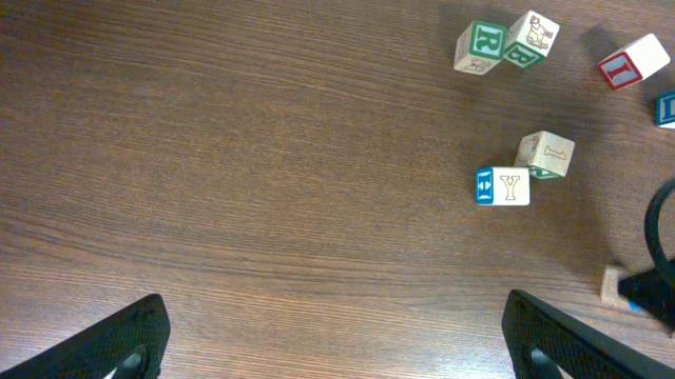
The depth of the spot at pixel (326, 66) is 299 mm.
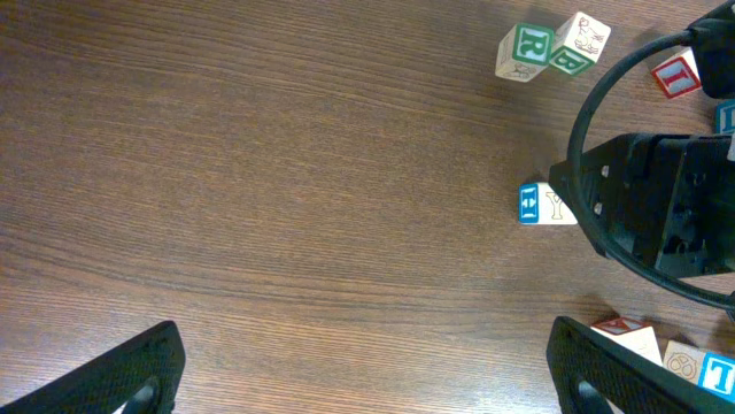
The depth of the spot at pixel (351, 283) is 288 mm.
